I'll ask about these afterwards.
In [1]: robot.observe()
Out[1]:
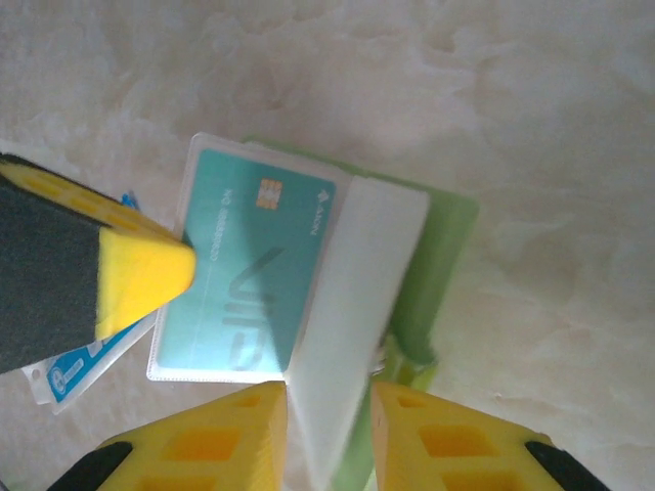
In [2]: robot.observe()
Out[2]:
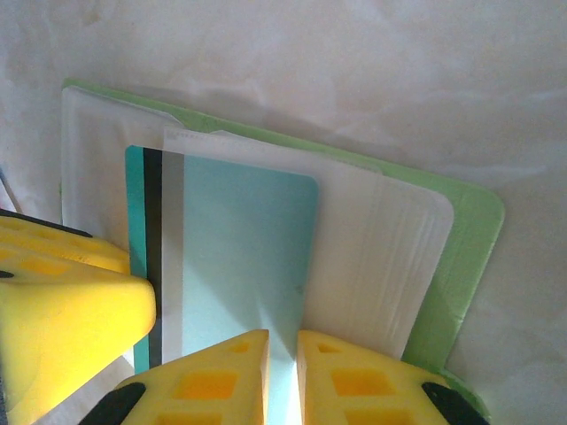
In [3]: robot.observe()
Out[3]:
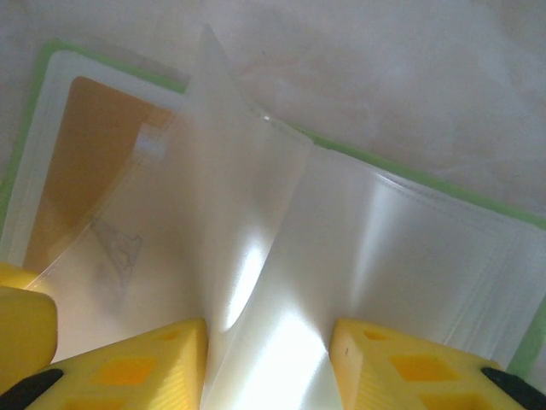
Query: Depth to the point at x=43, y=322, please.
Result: ~72 millimeters.
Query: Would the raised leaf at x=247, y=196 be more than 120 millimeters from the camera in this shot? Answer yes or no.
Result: No.
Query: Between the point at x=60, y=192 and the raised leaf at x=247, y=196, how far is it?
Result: ~62 millimeters.
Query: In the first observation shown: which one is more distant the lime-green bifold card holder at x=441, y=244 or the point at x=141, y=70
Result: The point at x=141, y=70.
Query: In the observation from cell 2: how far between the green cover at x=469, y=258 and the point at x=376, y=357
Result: ~28 millimeters.
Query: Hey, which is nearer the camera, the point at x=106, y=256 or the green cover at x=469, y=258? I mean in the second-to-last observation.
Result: The green cover at x=469, y=258.
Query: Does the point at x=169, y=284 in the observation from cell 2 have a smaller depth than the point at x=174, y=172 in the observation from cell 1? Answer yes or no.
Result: Yes.
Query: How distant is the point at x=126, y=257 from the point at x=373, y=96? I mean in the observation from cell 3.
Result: ~81 millimeters.
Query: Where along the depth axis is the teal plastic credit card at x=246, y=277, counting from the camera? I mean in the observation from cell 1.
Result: ~156 millimeters.
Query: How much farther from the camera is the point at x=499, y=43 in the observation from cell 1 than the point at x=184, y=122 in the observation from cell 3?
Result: 59 millimeters.
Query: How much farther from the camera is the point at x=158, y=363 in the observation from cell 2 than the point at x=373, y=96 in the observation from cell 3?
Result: 29 millimeters.
